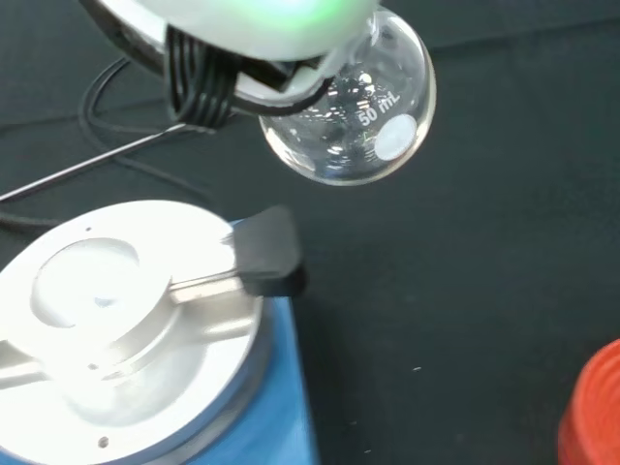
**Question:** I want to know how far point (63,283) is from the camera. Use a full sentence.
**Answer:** Point (63,283) is at a depth of 27.3 cm.

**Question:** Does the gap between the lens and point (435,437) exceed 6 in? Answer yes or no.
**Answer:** yes

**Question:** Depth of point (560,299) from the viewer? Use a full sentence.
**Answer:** From the viewpoint of this photo, point (560,299) is 36.3 cm away.

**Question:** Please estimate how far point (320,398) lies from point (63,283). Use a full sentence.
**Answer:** The vector from point (320,398) to point (63,283) has a length of 15.3 cm.

